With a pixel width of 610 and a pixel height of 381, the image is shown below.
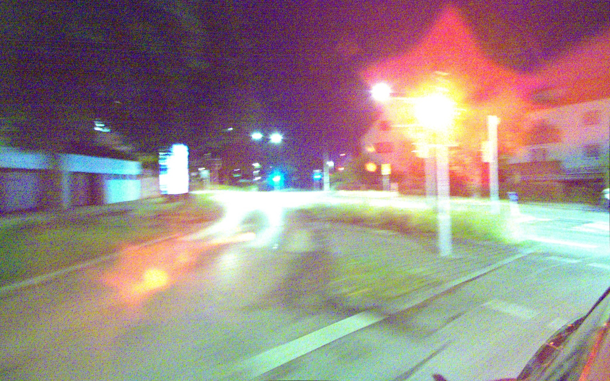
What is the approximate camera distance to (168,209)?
45.9 feet

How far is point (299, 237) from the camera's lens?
852 centimetres

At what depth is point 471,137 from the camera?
2171 cm

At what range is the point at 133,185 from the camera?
2775 cm

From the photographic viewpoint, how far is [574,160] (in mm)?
27884

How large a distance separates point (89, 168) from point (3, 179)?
4.58 meters

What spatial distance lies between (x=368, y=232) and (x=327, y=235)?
152 centimetres

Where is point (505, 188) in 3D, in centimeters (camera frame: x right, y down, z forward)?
(1606, 9, 2471)

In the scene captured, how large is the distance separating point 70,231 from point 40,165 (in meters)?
15.4

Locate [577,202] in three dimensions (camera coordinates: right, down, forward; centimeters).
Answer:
(1726, 95, 1966)

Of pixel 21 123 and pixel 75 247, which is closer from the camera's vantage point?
pixel 75 247

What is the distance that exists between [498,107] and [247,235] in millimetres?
18596

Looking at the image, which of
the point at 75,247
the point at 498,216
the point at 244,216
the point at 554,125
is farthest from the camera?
the point at 554,125

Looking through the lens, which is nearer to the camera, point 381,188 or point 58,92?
point 58,92

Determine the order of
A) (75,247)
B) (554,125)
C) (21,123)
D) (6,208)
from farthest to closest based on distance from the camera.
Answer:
(554,125)
(6,208)
(21,123)
(75,247)

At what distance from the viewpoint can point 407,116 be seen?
22.4 ft

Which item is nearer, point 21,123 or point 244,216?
point 21,123

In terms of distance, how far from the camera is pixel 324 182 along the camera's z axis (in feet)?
198

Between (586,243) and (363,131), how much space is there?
3511 cm

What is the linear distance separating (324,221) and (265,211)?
183 inches

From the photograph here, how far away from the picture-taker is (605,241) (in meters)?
8.59

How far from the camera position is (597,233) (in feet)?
32.1

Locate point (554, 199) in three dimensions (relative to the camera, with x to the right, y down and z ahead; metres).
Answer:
(17.34, 0.84, 21.58)
